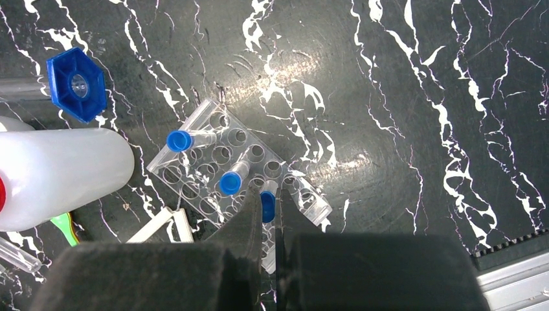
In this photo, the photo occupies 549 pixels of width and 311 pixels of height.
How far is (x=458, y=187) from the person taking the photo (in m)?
0.257

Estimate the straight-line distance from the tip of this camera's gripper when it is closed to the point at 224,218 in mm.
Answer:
125

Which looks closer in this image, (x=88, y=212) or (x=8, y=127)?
(x=8, y=127)

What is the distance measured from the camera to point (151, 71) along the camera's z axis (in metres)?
0.244

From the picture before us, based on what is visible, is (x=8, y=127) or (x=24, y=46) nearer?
(x=8, y=127)

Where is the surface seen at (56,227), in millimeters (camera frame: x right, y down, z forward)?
(-207, 66, 263)

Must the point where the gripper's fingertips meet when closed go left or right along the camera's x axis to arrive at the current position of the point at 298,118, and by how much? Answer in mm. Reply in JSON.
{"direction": "right", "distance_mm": 28}

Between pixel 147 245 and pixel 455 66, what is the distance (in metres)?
0.286

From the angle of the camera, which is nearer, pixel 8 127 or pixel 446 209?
pixel 8 127

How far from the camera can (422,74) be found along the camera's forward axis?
0.243 meters

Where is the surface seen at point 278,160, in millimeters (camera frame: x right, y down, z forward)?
(3, 2, 252)

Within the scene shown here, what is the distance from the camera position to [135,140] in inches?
9.94

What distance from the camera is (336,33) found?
239 mm

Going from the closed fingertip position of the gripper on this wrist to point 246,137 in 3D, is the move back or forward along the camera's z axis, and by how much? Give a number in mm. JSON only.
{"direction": "forward", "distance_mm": 96}

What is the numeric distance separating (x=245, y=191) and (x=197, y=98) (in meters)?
0.093

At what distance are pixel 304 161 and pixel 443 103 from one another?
0.133m

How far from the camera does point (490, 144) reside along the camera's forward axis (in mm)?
252

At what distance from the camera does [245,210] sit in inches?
4.30

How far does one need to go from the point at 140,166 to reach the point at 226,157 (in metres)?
0.080

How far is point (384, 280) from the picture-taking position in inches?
1.22

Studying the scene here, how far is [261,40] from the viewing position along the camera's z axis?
0.240 m

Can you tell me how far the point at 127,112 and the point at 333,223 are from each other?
0.696ft

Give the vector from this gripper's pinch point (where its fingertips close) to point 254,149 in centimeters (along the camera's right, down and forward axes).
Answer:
(-1.1, -2.5, 9.9)

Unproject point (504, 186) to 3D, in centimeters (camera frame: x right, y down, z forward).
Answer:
(21.2, 2.6, 25.7)

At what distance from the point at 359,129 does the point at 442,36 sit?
0.106 m
